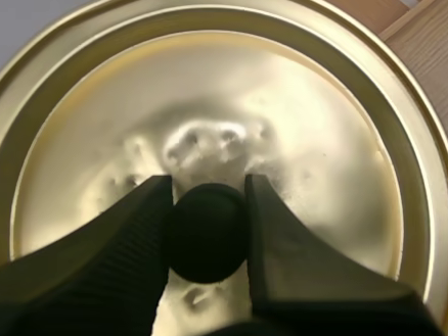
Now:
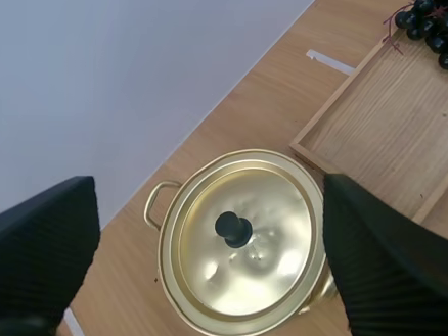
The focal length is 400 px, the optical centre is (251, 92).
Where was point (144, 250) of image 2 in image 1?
hidden
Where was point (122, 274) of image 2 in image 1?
hidden
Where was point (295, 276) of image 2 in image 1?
hidden
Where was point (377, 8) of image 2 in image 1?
out of view
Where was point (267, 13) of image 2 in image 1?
out of view
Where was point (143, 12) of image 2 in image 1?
out of view
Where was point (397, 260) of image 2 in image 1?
on the gripper
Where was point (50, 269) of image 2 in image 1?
on the gripper
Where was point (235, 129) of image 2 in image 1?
hidden
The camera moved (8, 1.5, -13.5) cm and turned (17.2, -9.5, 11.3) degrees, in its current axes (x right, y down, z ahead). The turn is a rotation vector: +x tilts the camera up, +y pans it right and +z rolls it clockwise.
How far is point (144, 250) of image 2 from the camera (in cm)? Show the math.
In image 1: hidden, so can't triangulate
Depth by eye ≈ 48.2 cm
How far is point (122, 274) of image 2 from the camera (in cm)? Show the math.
In image 1: hidden, so can't triangulate
Depth by eye ≈ 47.5 cm
